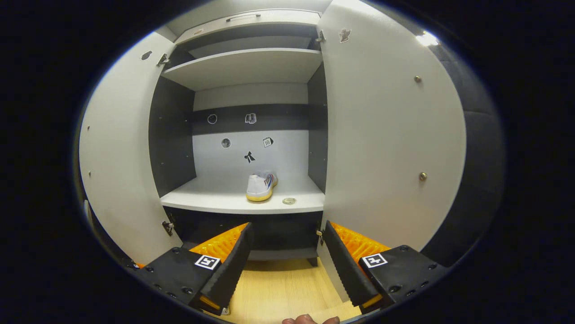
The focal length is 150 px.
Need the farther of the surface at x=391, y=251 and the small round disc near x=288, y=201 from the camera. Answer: the small round disc near x=288, y=201
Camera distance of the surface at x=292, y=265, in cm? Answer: 39.5 centimetres
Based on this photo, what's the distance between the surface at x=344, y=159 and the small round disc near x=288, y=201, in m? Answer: 0.182 metres
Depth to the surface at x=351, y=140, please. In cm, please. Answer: 19.7 centimetres
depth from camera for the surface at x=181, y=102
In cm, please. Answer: 36.7 centimetres
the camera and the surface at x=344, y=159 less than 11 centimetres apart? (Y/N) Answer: N
